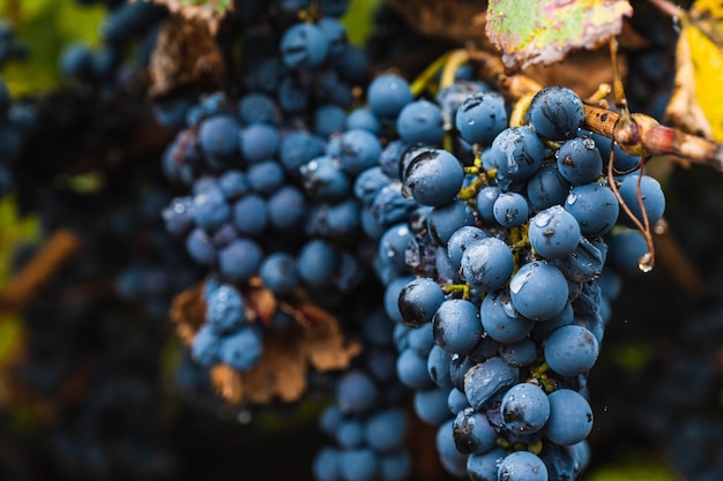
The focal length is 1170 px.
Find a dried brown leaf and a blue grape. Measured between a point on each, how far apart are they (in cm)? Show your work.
Dried brown leaf: pixel (185, 59), depth ≈ 38.3 cm
Blue grape: pixel (538, 291), depth ≈ 27.7 cm
Offset across the image ≈ 12.2 cm
Depth offset = 38.3 - 27.7 = 10.6 cm
Distance = √(offset across the image² + depth offset²) = √(12.2² + 10.6²) = 16.2 cm
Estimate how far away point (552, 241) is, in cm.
27.4
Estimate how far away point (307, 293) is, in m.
0.38
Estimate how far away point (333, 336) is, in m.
0.38
